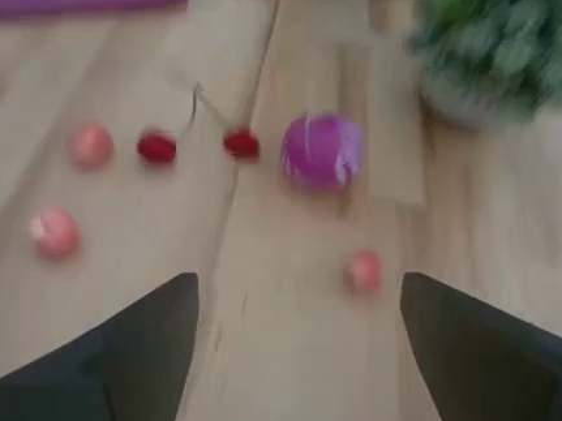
For the log: distance between the purple ball at x=324, y=151 and the point at x=1, y=149? Tell me briefly.
=> 21.7 centimeters
which is deeper the point at x=129, y=93 or the purple ball at x=324, y=151
Answer in a sentence.
=> The point at x=129, y=93 is the farther one.
What distance separates the point at x=129, y=93 from the point at x=295, y=110? Tell me briefly.
=> Around 13.1 centimeters.
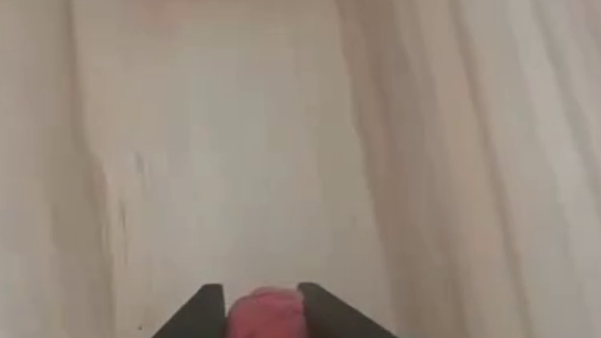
For the log: distance between the point at x=106, y=204 and the point at x=469, y=219? Tell me briefly.
=> 14.8 centimeters
which is deeper the point at x=106, y=204 or the point at x=533, y=43
Answer in a sentence.
=> The point at x=533, y=43 is the farther one.
What distance separates the point at x=180, y=80 from the point at x=565, y=310? Tell me briefly.
=> Around 18.0 centimeters.
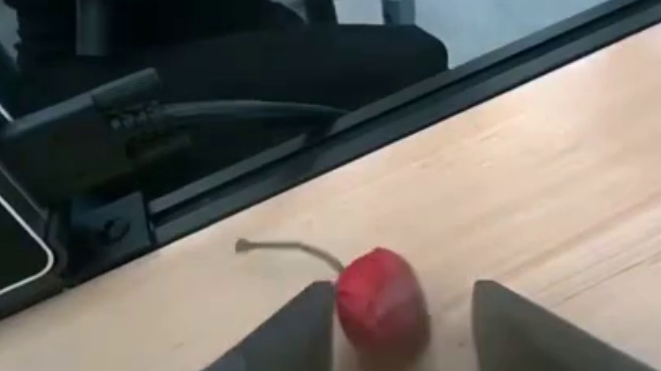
For the log: distance between the point at x=39, y=115 and the small red stemmed fruit at x=381, y=302? Tell me briefly.
=> 9.3 centimeters
which is deeper the point at x=395, y=134 or the small red stemmed fruit at x=381, y=302
Answer in a sentence.
=> The point at x=395, y=134 is the farther one.
What distance separates the point at x=619, y=133 from the point at x=623, y=302? Tell me briefly.
=> Around 5.4 centimeters.
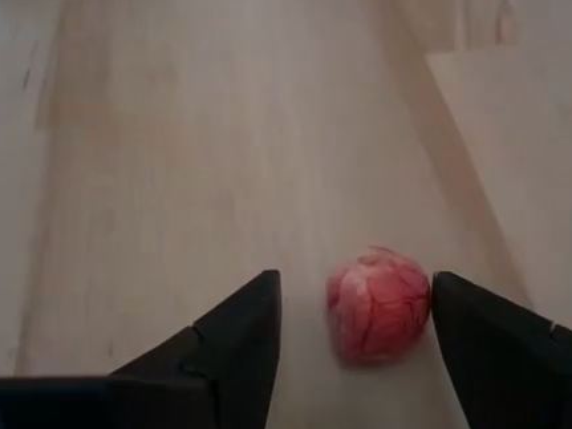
For the log: distance between the point at x=271, y=340 and the small red fruit at x=380, y=303? Tell me briefly.
=> 2.7 centimeters
which is deeper the point at x=461, y=243 or the point at x=271, y=340
Answer in a sentence.
=> The point at x=461, y=243 is the farther one.
What distance separates the point at x=503, y=339 from the point at x=15, y=97? Tell me briefly.
=> Around 17.9 centimeters.
